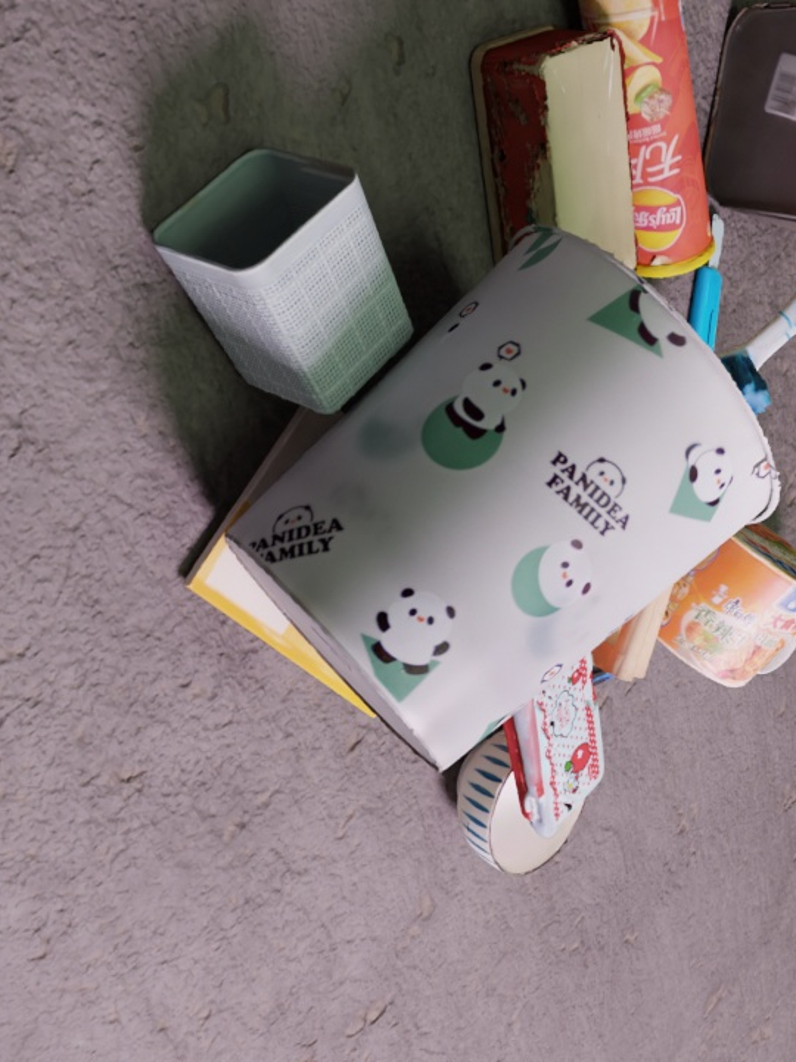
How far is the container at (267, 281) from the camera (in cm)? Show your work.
Edges: (227, 167), (371, 379)
True span ≈ 14.1 cm
Apparent span = √((371 − 227)² + (379 − 167)²) = 256 px
Focal length ≈ 1350 px
Distance = focal length × true span ÷ apparent span = 1350 × 14.1 ÷ 256 = 74.4 cm
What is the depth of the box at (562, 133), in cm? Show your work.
Edges: (605, 33), (626, 266)
True span ≈ 15.3 cm
Apparent span = √((626 − 605)² + (266 − 33)²) = 234 px
Distance = focal length × true span ÷ apparent span = 1350 × 15.3 ÷ 234 = 88.3 cm
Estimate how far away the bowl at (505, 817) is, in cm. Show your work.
Edges: (459, 767), (561, 849)
True span ≈ 10.2 cm
Apparent span = √((561 − 459)² + (849 − 767)²) = 131 px
Distance = focal length × true span ÷ apparent span = 1350 × 10.2 ÷ 131 = 105.1 cm
